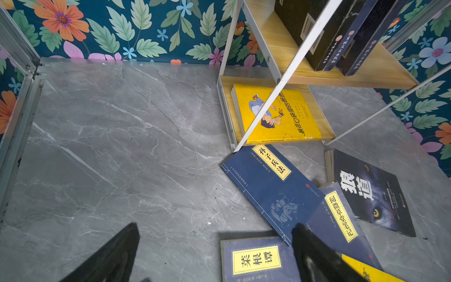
Which side of the black book at x=384, y=13 do I put my fingers on to slide it closer to the gripper, right or left, in the camera view?
right
Put a dot at the midpoint of the navy book at x=277, y=189 and the black book at x=384, y=13: is the black book at x=384, y=13 to the dot's left or right?
right
Suppose a laser rangefinder on the camera measures both. Which reflection returns later, the navy book at x=277, y=189 or the black book at x=384, y=13?
the navy book
Once the picture is rotated 180 degrees, which would have the smaller top-origin y pixel value, the navy book at x=277, y=189 or the black book at x=384, y=13?
the navy book
